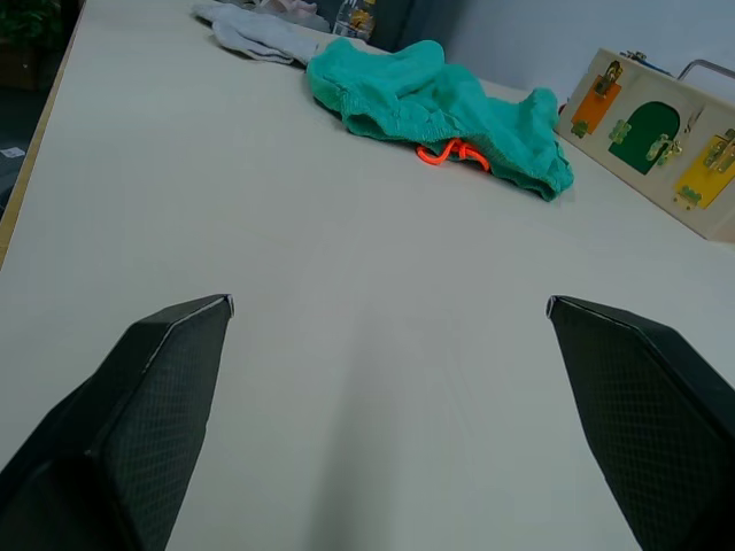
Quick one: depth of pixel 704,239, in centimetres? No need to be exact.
About 51 cm.
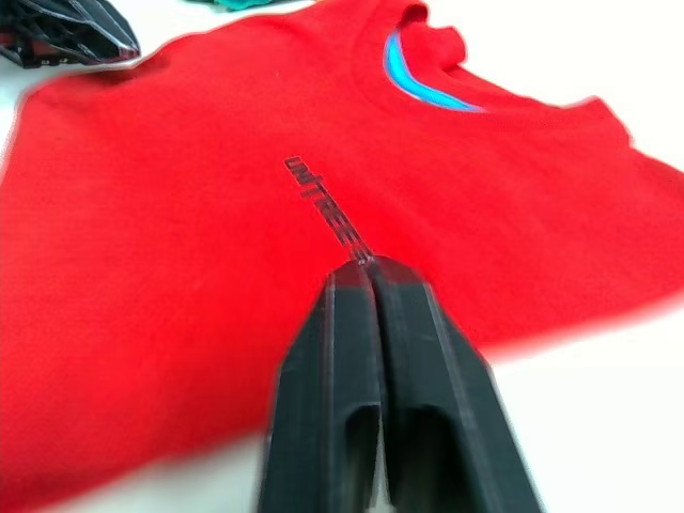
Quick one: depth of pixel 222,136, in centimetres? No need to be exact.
About 17 cm.
